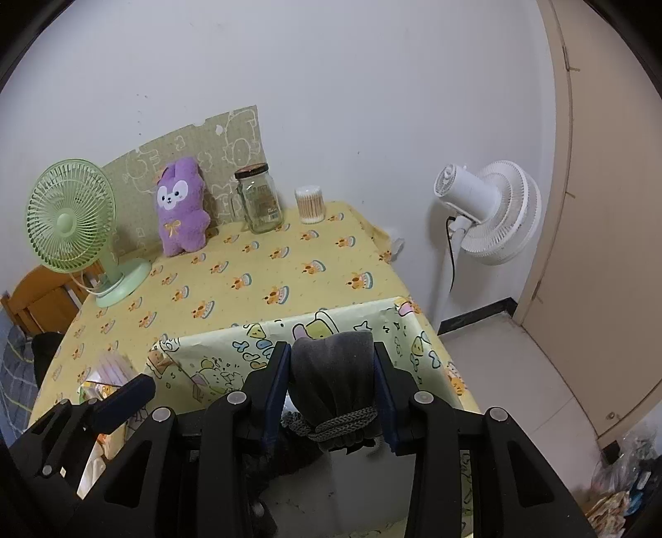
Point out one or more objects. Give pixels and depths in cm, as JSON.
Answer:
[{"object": "rolled grey sock", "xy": [333, 377], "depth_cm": 10.4}]

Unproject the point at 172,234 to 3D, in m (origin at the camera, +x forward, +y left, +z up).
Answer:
(0.485, 0.350, 0.114)

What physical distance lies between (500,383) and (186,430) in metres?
1.200

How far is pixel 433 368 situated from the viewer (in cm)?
12.9

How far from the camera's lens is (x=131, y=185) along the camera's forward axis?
48.4cm

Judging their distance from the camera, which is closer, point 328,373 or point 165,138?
point 328,373

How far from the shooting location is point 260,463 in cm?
13.9

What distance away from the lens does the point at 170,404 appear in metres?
0.153

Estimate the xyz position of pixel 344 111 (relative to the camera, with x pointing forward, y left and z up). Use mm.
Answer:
(512, -36, 417)

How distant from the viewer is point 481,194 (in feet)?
1.630

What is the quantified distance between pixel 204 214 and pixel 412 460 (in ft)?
1.879

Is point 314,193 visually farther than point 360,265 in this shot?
Yes

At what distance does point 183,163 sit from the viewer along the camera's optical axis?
1.549 feet

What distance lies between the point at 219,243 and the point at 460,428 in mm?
558

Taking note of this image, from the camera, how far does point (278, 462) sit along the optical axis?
0.486 ft

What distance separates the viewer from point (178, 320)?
338 mm

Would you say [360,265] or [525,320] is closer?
[360,265]

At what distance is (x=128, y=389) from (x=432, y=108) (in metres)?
0.791
